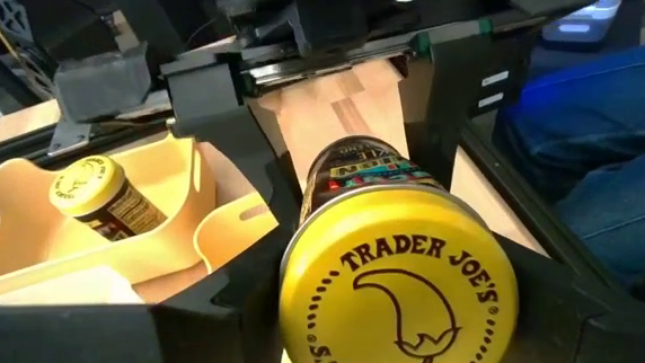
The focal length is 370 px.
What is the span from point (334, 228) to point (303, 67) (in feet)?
0.293

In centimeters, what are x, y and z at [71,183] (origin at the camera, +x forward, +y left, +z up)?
(27.2, 18.3, -0.1)

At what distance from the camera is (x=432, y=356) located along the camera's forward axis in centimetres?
7.2

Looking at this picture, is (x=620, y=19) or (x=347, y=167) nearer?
(x=347, y=167)

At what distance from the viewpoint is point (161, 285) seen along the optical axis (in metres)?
0.331

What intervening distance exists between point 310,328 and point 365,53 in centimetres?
10.3

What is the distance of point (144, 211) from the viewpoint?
0.998 feet

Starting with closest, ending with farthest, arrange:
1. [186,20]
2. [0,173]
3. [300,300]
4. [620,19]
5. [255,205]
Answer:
[300,300] → [255,205] → [0,173] → [186,20] → [620,19]

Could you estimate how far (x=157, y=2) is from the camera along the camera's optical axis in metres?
0.608

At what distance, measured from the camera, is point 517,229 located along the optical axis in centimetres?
29.7

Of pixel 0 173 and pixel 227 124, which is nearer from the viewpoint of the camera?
pixel 227 124

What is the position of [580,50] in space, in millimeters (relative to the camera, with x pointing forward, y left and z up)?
(724, -534, 272)

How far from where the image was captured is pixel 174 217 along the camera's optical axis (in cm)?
27.6

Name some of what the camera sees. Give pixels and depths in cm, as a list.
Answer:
- jar (397, 281): 6.8 cm

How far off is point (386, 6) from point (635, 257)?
1.260 feet

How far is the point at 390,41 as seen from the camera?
134mm

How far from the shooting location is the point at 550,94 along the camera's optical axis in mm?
519

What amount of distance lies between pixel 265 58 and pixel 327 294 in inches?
3.68
